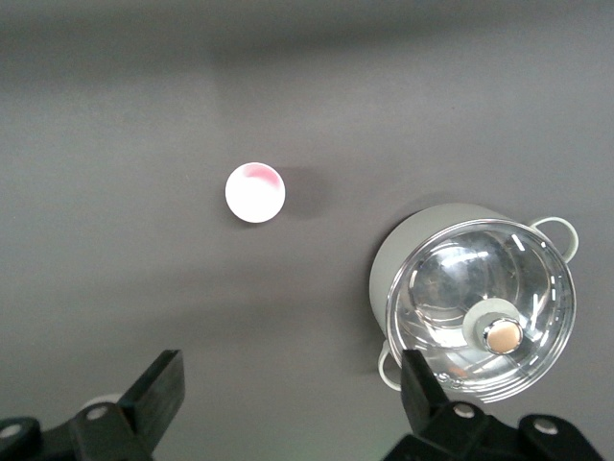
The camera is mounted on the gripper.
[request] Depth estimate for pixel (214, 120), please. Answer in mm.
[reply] 535 mm
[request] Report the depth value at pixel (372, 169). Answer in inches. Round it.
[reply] 22 in
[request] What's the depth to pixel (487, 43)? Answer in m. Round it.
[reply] 0.52 m
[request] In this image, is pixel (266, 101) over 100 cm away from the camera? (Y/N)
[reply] N
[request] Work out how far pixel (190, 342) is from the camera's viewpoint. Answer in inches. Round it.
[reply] 24 in
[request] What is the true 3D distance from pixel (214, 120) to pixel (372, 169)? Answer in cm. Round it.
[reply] 24 cm
